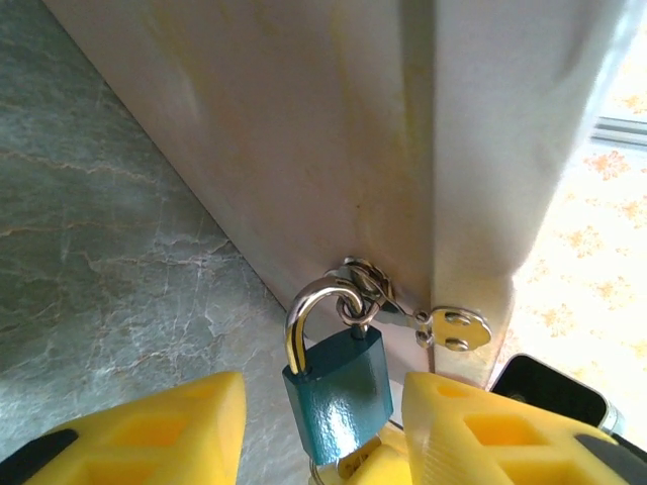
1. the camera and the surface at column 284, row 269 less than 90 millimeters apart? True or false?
false
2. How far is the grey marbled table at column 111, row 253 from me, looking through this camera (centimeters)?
9.5 centimeters
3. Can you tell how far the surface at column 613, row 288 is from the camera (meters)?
0.631 meters
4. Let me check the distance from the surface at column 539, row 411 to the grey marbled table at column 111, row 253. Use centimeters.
9.7 centimeters
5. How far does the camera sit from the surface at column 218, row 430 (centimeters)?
7.1 centimeters
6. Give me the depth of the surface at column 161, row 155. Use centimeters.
9.8 centimeters
